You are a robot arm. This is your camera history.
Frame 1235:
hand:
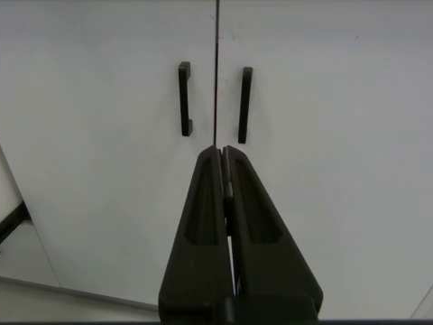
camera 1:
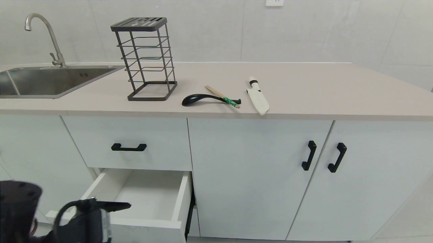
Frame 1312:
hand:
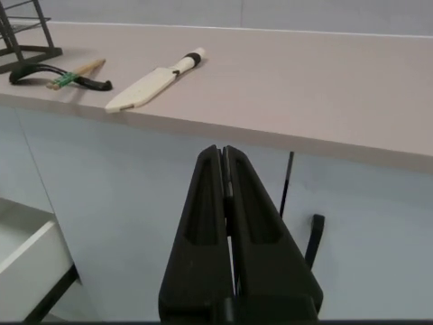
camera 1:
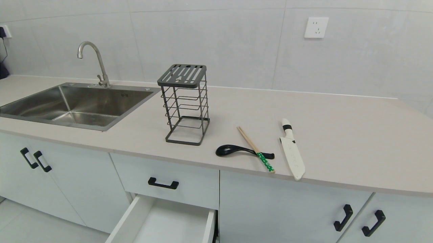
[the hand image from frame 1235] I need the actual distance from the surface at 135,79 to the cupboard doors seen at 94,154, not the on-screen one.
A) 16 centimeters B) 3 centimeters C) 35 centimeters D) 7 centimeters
A
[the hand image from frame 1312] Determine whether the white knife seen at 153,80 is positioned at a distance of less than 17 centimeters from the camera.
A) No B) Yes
A
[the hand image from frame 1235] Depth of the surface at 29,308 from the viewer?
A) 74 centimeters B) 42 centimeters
A
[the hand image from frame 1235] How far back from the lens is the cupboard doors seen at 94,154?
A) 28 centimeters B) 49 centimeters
B
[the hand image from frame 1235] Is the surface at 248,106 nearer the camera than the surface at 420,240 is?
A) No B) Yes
B
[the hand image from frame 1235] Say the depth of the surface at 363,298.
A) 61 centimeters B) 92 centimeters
A
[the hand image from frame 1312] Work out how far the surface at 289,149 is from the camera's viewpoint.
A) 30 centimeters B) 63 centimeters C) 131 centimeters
A
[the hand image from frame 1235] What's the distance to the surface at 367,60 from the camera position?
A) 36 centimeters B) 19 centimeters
A
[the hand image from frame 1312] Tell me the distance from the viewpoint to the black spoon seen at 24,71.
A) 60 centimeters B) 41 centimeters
B
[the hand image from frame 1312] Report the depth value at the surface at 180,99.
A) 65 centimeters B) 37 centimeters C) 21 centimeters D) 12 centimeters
B
